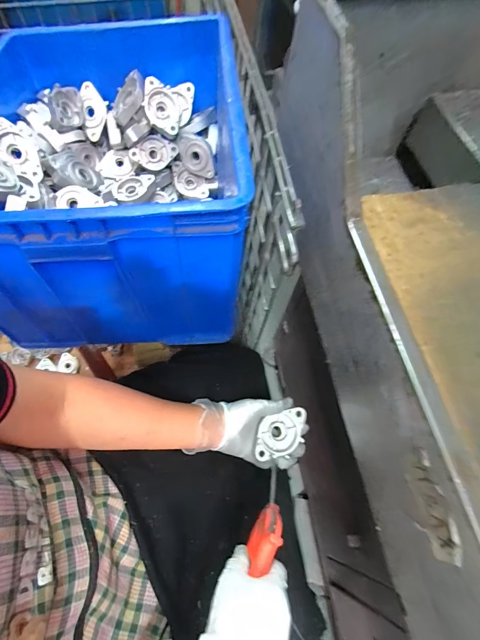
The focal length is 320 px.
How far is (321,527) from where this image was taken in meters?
0.919

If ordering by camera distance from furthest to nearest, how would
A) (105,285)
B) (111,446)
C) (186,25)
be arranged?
1. (186,25)
2. (105,285)
3. (111,446)

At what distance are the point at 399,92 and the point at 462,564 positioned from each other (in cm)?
66.8

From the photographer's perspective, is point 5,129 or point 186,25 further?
point 186,25

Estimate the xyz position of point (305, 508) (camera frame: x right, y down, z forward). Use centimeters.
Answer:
(18.3, 57.2, 95.0)

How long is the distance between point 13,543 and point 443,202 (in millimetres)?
563

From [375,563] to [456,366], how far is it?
453 mm

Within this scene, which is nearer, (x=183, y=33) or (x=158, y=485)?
(x=158, y=485)

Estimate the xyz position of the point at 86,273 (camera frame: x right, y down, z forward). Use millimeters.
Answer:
(-199, -57, 378)

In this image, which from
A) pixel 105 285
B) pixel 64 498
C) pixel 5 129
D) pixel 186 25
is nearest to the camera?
pixel 64 498

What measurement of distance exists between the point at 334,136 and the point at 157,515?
20.35 inches

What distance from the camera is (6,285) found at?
0.389 m

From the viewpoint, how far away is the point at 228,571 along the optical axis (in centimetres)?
31.4

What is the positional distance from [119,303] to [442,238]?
0.417 metres

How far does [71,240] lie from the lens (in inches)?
13.06

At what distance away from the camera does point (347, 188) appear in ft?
1.214

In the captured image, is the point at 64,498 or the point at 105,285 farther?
the point at 105,285

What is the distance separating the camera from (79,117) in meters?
0.621

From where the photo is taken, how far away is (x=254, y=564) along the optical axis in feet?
1.071

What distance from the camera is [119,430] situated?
0.357m

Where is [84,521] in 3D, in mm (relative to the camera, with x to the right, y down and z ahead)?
(-176, 226, 316)

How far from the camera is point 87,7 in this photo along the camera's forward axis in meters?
0.860

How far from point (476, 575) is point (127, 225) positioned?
0.403 metres
